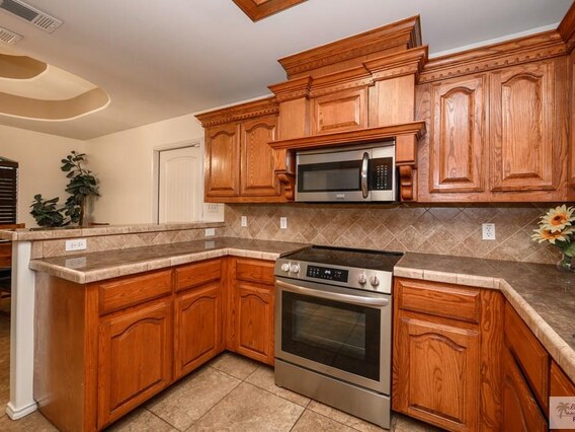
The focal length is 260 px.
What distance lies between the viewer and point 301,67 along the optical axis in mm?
2041

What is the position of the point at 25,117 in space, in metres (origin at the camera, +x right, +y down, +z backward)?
(-3.59, -1.36, -3.83)

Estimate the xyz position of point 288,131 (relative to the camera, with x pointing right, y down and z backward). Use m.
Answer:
(0.01, -0.67, -2.08)

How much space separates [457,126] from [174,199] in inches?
129

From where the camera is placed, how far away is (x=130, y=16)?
1.70m

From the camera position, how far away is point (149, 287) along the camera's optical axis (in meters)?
1.66

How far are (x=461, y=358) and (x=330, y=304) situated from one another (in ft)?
2.46

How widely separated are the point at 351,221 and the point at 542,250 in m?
1.28

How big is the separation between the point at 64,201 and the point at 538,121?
6.30m

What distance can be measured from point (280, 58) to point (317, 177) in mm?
976

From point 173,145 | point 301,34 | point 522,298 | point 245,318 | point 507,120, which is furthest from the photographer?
point 173,145

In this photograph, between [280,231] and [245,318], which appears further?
[280,231]

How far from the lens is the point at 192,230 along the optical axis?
8.80ft

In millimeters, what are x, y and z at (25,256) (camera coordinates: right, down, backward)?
(-1540, 236, -1643)

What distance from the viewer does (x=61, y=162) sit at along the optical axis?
4749 mm

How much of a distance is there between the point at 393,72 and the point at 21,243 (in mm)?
2488

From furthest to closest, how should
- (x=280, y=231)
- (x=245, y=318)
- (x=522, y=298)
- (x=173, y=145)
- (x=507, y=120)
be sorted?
(x=173, y=145) → (x=280, y=231) → (x=245, y=318) → (x=507, y=120) → (x=522, y=298)

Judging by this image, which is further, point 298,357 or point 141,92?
point 141,92

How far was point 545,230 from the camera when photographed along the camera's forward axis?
134 cm

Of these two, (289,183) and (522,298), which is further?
(289,183)

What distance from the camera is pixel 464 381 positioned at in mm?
1371

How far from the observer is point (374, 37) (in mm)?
1709

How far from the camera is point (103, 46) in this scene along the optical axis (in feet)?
6.63
